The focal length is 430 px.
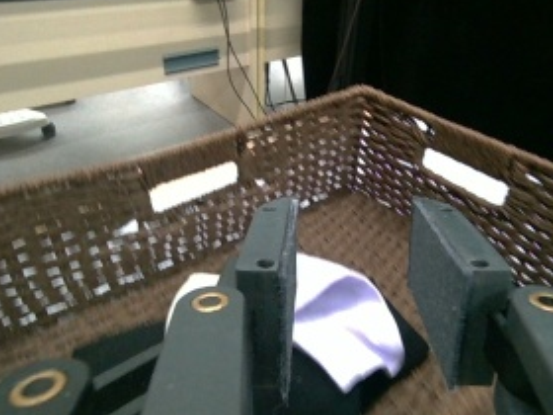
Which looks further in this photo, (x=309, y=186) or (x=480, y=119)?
(x=480, y=119)

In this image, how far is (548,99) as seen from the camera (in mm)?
1162

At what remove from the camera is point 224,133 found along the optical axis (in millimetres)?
347

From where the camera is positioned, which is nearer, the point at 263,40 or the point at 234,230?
the point at 234,230

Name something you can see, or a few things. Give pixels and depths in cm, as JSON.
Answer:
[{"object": "black cloth", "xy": [326, 396], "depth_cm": 24.3}]

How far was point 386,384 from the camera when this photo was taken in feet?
0.901

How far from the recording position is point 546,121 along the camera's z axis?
1184 mm

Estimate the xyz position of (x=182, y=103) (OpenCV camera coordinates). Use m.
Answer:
(-0.461, -0.515, 2.175)

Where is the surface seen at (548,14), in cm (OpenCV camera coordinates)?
(73.1, -52.0, 109.4)

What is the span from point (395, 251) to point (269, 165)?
14.1cm

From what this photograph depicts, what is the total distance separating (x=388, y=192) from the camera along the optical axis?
43.5 centimetres

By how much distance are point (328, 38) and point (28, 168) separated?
48.04 inches

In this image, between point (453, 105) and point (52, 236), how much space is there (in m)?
1.421

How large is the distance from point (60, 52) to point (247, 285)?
4.913ft

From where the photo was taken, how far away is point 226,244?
0.398m

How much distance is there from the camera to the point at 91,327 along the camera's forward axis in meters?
0.322

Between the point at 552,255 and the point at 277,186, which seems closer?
the point at 552,255

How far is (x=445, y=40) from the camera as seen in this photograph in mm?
1394
